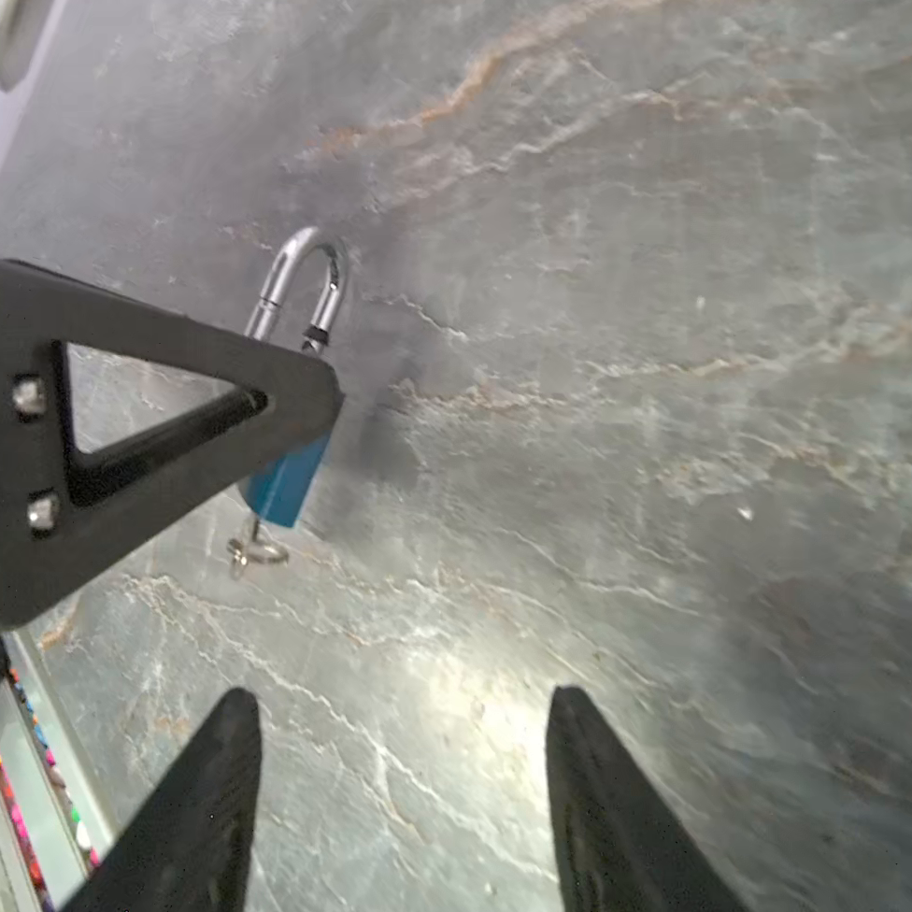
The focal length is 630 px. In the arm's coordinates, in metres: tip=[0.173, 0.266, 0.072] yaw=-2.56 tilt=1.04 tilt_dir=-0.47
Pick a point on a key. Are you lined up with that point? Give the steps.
Key: at (257, 547)
Spot straight below the gripper: (572, 694)
Error right in the picture: about -0.103 m
Error up in the picture: about 0.037 m
Picture right, in the arm's axes = (cos(yaw), sin(yaw)) = (cos(-2.56), sin(-2.56)) = (-0.836, -0.549)
Picture up, in the arm's axes = (-sin(yaw), cos(yaw)) = (0.549, -0.836)
Move = error right * picture right + error up * picture up = -0.103 * (-0.836, -0.549) + 0.037 * (0.549, -0.836) = (0.106, 0.026) m
Target = tip + move = (0.173, 0.266) + (0.106, 0.026) = (0.279, 0.292) m
Distance to move = sqrt(0.106^2 + 0.026^2) = 0.109 m
Lined up (within 0.02 m)? 0.109 >= 0.02, so no
